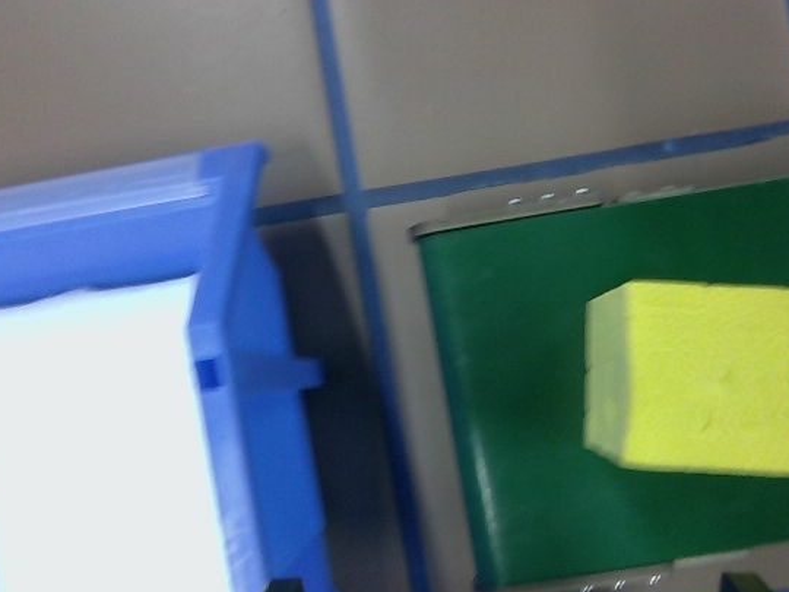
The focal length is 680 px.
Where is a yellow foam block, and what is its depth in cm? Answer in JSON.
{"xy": [694, 366], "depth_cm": 22.9}
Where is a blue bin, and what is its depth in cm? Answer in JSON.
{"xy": [162, 219], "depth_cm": 29.2}
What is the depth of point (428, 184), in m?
0.352
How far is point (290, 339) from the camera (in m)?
0.348
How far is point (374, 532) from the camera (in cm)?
34.7
